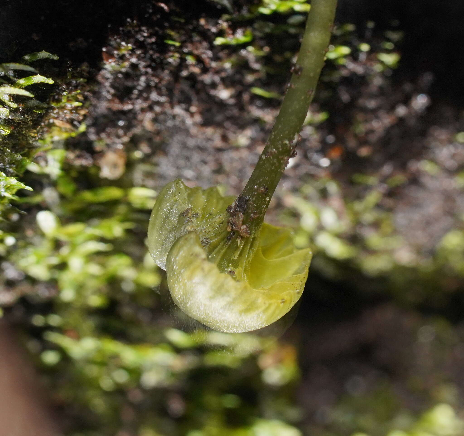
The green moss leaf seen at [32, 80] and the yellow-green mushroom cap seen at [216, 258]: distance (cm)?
Approx. 2.1 cm

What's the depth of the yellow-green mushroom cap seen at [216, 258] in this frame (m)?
Approx. 0.051 m

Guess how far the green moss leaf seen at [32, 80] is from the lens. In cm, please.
Approx. 5.1 cm

